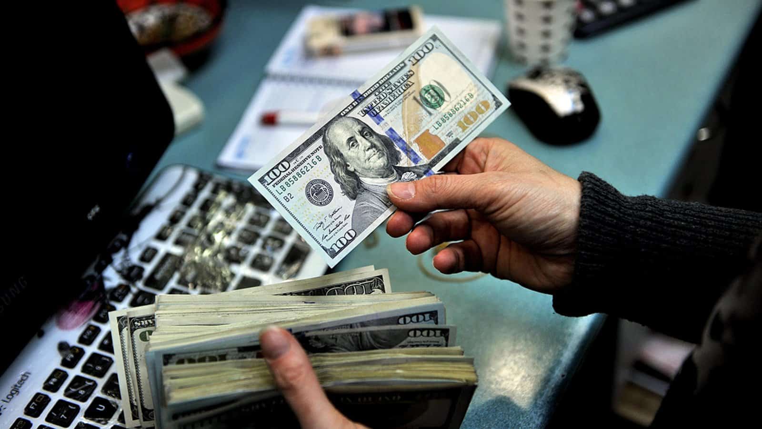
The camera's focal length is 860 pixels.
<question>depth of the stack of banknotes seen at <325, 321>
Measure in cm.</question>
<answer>It's roughly 46.5 centimeters from the lens.</answer>
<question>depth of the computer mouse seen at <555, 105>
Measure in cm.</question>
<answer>It's roughly 64.9 centimeters from the lens.</answer>
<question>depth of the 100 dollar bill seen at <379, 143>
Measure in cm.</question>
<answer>It's roughly 55.8 centimeters from the lens.</answer>
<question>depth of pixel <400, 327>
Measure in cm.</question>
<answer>It's roughly 47.6 centimeters from the lens.</answer>
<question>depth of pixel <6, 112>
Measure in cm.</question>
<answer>It's roughly 50.2 centimeters from the lens.</answer>
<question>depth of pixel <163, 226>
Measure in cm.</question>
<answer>It's roughly 60.5 centimeters from the lens.</answer>
